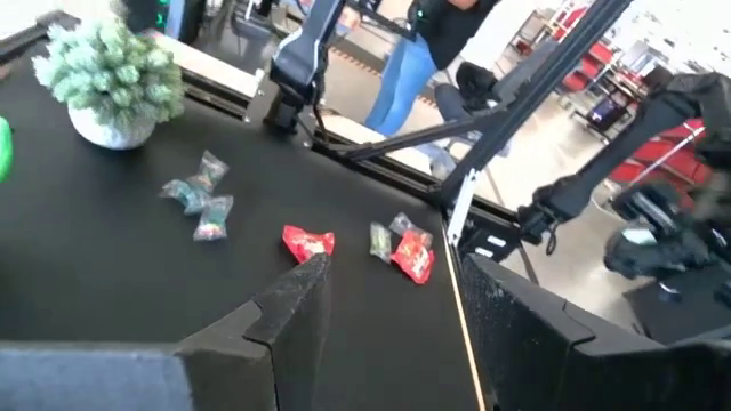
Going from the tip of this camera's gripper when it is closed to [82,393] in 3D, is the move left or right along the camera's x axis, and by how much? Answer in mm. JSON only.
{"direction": "left", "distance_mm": 37}

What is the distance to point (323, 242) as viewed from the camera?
0.53m

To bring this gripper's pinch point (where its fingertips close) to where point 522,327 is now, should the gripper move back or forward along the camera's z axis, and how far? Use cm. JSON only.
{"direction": "back", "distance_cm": 3.6}

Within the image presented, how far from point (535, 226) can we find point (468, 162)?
0.27 m

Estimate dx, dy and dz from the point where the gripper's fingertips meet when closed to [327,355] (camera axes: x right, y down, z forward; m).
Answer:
(-0.057, 0.152, 0.320)

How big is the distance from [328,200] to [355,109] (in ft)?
7.89

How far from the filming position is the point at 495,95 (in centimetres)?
232.8

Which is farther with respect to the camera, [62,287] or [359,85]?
[359,85]

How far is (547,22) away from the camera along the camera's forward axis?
481.2 cm

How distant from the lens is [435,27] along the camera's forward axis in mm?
1664

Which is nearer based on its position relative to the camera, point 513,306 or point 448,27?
point 513,306

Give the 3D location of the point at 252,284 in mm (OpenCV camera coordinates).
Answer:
(-138, 92, 445)

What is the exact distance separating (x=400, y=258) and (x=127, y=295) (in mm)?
366

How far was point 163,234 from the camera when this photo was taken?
0.43m

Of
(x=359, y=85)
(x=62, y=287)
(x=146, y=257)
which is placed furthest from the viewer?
(x=359, y=85)

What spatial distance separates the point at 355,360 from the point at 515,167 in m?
3.27

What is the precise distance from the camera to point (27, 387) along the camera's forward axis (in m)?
0.03

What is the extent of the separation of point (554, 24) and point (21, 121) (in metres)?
5.64

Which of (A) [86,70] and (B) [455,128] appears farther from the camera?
(B) [455,128]

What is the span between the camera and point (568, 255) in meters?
2.92

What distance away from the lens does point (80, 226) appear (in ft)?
1.29

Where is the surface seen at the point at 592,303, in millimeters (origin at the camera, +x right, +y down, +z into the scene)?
(1585, 667, 2591)

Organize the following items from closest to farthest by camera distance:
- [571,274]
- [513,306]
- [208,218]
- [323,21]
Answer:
1. [513,306]
2. [208,218]
3. [323,21]
4. [571,274]

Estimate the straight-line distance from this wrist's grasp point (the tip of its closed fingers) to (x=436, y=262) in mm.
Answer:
550

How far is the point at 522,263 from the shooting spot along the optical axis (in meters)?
2.53

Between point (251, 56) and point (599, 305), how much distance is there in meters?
2.97

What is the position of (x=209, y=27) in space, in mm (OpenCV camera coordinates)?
(-1034, -1182, 2398)
